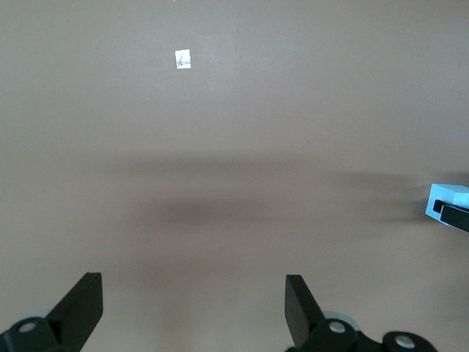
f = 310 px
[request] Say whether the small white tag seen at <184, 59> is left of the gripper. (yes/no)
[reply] yes
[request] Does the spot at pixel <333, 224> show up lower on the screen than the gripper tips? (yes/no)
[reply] No.
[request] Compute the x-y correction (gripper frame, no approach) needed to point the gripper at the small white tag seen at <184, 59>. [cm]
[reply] Move the gripper 4.1 centimetres to the left and 20.3 centimetres up.
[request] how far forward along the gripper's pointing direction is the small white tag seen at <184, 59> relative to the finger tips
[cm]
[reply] 38.0 centimetres along the approach axis.
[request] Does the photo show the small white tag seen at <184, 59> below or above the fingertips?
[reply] The small white tag seen at <184, 59> appears above the fingertips in the photo.
